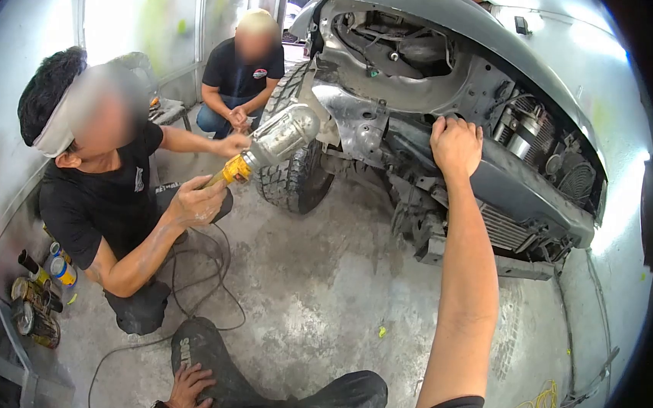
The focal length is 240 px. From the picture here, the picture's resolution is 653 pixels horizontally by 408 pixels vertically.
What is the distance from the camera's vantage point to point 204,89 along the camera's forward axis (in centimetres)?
100.5

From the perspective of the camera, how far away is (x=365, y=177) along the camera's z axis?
109.5cm

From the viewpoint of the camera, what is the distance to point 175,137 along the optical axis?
2.101ft

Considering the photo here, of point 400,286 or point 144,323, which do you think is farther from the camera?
point 400,286

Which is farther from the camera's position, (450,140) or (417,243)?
(417,243)

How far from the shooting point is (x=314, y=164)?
32.92 inches

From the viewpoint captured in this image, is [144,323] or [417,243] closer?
[144,323]

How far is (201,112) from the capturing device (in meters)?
1.084

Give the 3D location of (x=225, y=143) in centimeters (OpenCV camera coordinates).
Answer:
(-30.4, -18.8, 65.2)

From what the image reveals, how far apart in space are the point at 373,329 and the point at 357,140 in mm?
734

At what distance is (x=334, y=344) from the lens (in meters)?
0.771

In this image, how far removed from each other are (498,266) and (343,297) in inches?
24.62

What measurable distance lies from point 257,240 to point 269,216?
0.161 m

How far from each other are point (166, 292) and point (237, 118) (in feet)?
2.765

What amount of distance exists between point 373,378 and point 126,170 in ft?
2.886

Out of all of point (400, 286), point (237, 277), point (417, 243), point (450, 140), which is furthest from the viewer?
point (400, 286)

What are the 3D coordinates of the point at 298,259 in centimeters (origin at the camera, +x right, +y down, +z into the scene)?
(-12.3, 24.7, 101.6)

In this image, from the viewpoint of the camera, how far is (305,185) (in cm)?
87.2

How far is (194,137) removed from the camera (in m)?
0.651

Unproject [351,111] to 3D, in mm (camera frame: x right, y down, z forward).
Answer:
(63, -221, 533)

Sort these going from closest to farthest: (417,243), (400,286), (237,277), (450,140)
(450,140) → (417,243) → (237,277) → (400,286)

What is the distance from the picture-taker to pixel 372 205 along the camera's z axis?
1.353 metres

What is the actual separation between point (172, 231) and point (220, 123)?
94.3 cm
